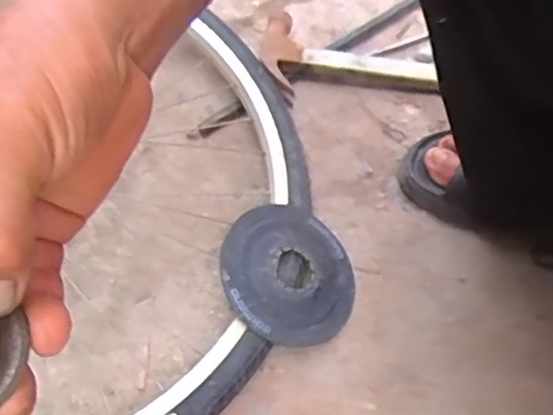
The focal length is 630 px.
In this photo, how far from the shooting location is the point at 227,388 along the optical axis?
0.502 metres

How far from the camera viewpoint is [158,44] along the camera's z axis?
0.243 meters

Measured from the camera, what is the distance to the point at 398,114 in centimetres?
70.6

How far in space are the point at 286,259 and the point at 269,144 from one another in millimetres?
135

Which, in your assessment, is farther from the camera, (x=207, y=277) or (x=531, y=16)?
(x=207, y=277)

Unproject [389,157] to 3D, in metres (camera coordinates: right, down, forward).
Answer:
(0.121, -0.054, 0.679)

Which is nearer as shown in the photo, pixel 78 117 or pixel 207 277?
pixel 78 117

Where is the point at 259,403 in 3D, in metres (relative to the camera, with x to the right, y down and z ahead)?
(-0.014, 0.166, 0.534)

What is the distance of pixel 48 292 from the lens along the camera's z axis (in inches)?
8.73

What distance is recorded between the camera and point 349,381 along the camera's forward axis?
0.547m

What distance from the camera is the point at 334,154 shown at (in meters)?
0.678

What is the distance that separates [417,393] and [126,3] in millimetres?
427

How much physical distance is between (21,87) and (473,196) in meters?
0.499

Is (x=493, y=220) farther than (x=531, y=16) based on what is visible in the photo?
Yes

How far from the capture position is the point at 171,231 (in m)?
0.614

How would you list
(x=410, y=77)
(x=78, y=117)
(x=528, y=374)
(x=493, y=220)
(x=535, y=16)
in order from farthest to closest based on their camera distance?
(x=410, y=77) → (x=493, y=220) → (x=528, y=374) → (x=535, y=16) → (x=78, y=117)

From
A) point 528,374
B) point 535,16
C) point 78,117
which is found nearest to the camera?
point 78,117

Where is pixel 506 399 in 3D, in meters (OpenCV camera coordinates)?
(0.193, 0.161, 0.536)

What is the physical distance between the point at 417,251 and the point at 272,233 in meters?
0.149

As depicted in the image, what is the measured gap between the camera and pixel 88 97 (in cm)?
19.3

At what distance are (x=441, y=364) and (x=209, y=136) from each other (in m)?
0.330

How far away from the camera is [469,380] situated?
1.781 ft

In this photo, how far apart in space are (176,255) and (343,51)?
311 millimetres
